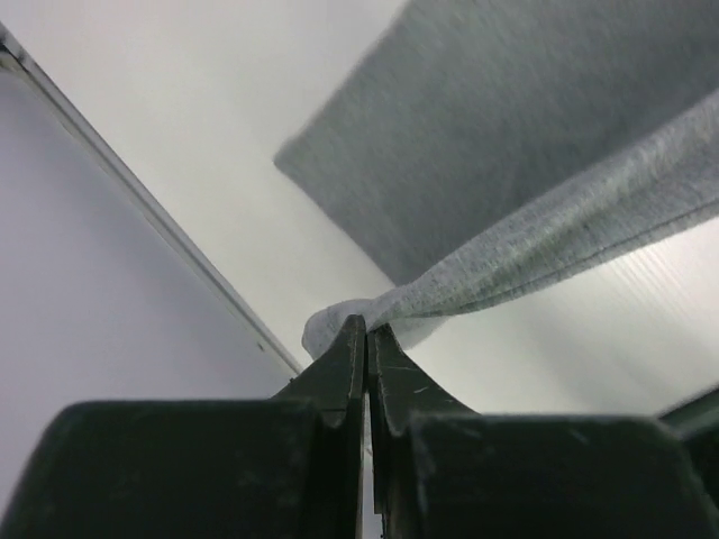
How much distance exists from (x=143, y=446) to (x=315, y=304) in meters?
0.386

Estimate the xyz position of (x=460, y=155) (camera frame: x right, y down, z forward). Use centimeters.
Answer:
(7.3, -8.8, 33.7)

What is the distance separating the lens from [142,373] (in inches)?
15.31

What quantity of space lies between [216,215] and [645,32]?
0.370 metres

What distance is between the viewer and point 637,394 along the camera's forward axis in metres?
0.346

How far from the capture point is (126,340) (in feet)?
1.305

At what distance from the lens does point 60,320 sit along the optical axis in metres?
0.365

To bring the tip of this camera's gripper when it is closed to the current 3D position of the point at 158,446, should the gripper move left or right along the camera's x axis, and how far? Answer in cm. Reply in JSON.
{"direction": "left", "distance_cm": 1.6}

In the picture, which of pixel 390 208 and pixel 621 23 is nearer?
pixel 621 23

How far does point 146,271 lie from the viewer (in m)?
0.463

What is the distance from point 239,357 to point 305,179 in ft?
0.702

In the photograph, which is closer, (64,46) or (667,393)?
(667,393)

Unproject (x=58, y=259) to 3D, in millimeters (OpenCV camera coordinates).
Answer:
(-282, -9, 399)

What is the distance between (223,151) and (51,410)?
25.1 cm

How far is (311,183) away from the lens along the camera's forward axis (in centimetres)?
38.7

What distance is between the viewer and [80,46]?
425 mm

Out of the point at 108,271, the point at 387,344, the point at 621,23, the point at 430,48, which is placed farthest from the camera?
the point at 108,271

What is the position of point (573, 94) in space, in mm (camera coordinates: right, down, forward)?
(144, -121, 301)

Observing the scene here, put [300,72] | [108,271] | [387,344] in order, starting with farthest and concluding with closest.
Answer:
[108,271]
[300,72]
[387,344]

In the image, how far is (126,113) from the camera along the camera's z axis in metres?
0.429

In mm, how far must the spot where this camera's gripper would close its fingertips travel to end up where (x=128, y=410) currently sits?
117

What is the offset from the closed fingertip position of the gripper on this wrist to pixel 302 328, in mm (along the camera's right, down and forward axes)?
(-62, 38, 279)

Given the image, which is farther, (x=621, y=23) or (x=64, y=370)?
(x=64, y=370)

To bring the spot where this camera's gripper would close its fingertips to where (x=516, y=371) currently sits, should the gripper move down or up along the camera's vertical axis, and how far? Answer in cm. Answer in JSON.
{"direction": "down", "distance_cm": 6.7}

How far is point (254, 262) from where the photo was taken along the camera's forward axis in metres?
0.426

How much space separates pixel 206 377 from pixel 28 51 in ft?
1.250

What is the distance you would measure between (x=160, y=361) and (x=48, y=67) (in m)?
0.321
